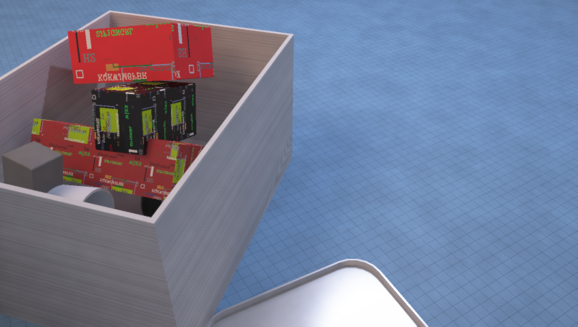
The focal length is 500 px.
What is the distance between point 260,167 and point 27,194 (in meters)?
0.30

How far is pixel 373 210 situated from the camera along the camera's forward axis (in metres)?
0.74

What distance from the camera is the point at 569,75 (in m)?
1.08

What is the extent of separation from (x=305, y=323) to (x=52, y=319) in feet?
0.94

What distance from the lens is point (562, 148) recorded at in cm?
86.6

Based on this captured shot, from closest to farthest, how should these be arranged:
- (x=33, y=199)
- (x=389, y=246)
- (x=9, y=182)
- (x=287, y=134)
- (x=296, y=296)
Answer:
(x=33, y=199)
(x=9, y=182)
(x=296, y=296)
(x=389, y=246)
(x=287, y=134)

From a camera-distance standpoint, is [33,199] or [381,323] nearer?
[33,199]

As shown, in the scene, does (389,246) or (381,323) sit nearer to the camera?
(381,323)

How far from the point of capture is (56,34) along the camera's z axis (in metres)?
1.24

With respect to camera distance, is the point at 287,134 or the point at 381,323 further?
the point at 287,134

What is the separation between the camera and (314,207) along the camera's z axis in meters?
0.74

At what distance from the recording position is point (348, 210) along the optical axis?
0.74 meters

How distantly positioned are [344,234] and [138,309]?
1.020 ft

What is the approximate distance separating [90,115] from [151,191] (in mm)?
263

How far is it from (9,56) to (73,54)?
60.3 centimetres

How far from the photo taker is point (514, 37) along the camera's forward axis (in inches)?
49.08

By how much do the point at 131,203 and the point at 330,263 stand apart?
31.1 centimetres

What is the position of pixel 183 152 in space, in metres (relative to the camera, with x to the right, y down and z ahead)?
(-0.124, -0.013, 0.581)

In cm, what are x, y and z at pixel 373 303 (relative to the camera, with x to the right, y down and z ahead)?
(10.3, 17.0, 60.1)

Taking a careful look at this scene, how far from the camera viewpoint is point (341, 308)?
595mm

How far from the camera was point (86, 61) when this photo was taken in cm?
65.5

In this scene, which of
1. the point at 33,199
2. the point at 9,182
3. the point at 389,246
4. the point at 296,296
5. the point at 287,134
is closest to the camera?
the point at 33,199

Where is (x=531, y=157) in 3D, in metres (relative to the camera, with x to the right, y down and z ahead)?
(0.413, -0.010, 0.844)
